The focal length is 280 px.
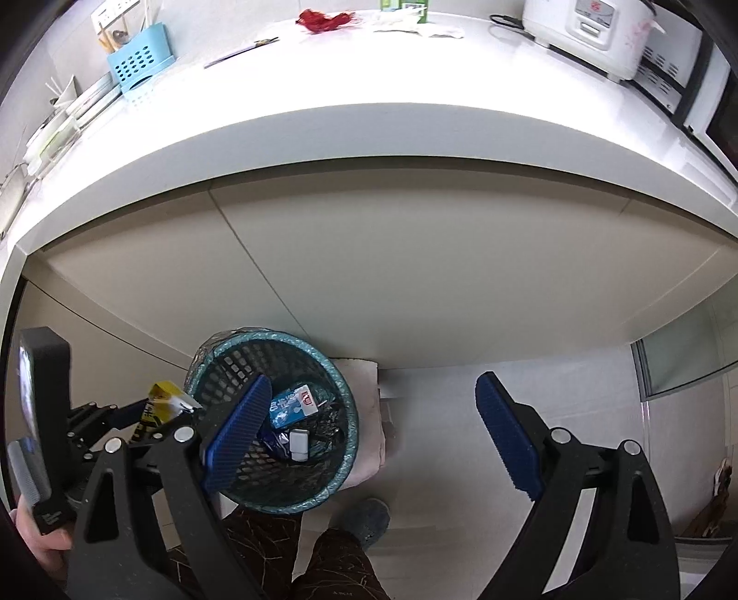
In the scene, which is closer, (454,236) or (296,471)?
(454,236)

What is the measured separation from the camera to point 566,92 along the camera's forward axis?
15.2cm

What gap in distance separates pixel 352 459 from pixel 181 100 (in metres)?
0.455

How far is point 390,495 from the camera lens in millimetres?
721

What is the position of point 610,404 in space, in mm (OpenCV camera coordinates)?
(920, 406, 779)

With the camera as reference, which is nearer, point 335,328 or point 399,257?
point 399,257

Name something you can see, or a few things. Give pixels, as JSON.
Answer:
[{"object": "bin", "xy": [342, 443]}]

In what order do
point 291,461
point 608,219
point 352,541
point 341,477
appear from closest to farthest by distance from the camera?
point 608,219, point 341,477, point 291,461, point 352,541

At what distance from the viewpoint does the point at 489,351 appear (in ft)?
2.123

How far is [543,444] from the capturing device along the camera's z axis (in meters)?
0.066

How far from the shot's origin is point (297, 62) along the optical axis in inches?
6.57

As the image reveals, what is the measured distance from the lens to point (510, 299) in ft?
1.223

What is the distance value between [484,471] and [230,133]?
0.980m

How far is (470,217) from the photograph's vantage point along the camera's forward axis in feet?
0.748

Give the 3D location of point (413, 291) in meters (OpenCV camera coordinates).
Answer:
(0.046, -0.012, 0.350)

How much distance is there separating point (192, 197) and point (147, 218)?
70 mm

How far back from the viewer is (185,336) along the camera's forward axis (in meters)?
0.532

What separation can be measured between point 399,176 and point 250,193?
0.116 m
